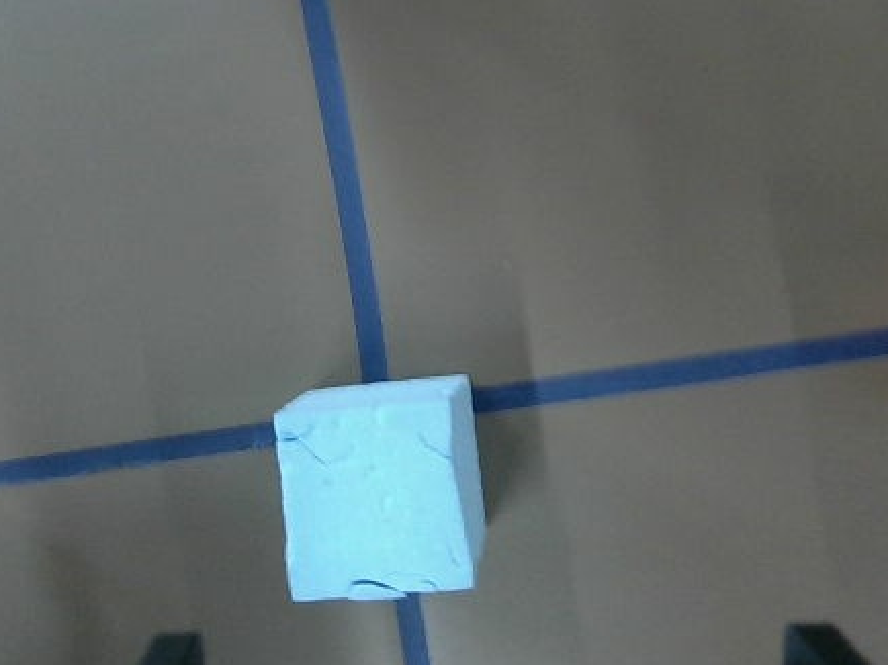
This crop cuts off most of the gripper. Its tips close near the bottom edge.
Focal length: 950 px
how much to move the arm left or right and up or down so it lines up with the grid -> Right: 105 mm, up: 20 mm
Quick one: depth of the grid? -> ~335 mm
